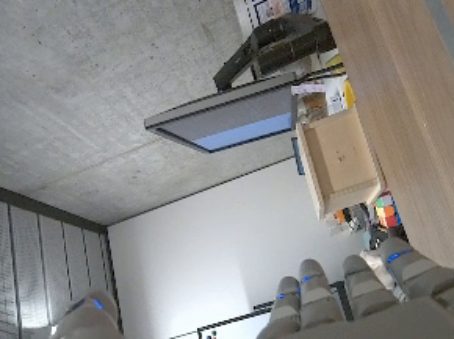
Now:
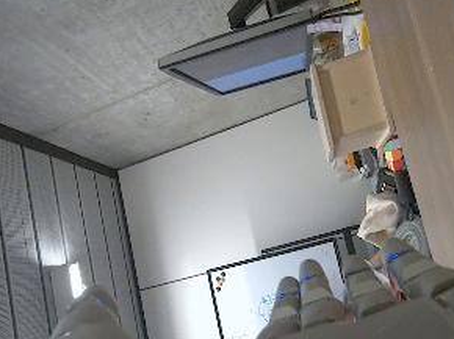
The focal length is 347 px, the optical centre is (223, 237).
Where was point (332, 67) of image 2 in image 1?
[318, 126]
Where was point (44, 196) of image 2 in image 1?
[29, 254]
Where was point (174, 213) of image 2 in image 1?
[163, 269]
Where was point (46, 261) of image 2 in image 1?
[26, 323]
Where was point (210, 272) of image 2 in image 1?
[201, 331]
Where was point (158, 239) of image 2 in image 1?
[147, 296]
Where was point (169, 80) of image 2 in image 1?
[159, 139]
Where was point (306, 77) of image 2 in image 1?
[292, 135]
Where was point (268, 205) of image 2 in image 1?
[259, 259]
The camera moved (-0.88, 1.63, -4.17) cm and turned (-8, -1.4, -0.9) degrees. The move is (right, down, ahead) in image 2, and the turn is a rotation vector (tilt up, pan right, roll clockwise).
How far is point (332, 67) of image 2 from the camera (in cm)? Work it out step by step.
Same point in image 1: (318, 126)
Lens distortion: small, but non-square pixels can throw off triangulation
Estimated depth ≈ 61.6 cm
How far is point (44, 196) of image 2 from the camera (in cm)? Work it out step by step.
Same point in image 1: (29, 254)
Lens distortion: small
Without the rotation = (29, 254) rotated by (8, 1.4, 0.9) degrees = (39, 203)
Parallax in y = 203 - 196 = 7 px, too small to triangulate
Estimated depth ≈ 198.3 cm
